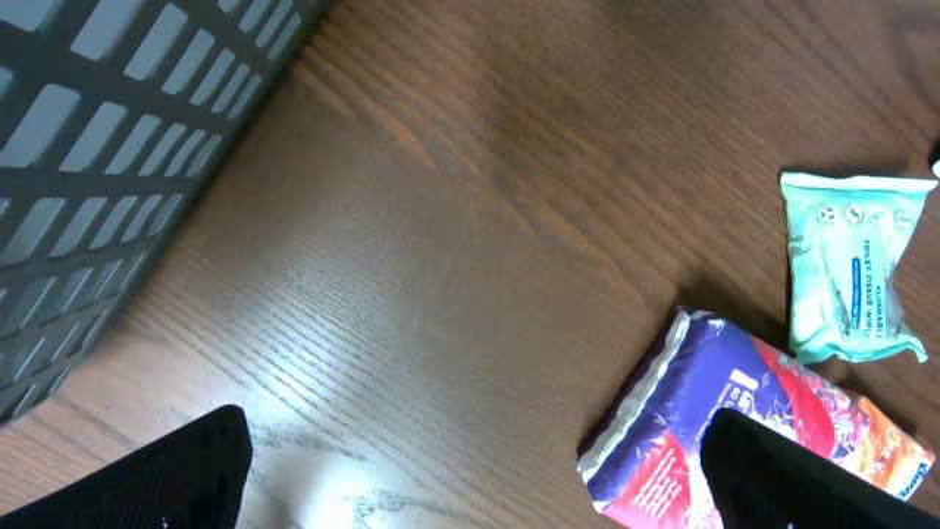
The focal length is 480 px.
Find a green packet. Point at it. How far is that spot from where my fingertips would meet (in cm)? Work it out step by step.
Where the fingertips would meet: at (469, 434), depth ≈ 9.5 cm
Green packet: at (854, 215), depth ≈ 29.1 cm
Forward = object depth − fingertip depth = 29.1 − 9.5 = 19.6 cm
Right of the fingertips ≈ 23.6 cm
Down from the fingertips ≈ -6.5 cm
Straight-line distance = √(forward² + right² + down²) = √(19.6² + 23.6² + (-6.5)²) = 31.4 cm
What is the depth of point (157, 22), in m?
0.16
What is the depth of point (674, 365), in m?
0.28
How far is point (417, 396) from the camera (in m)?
0.31
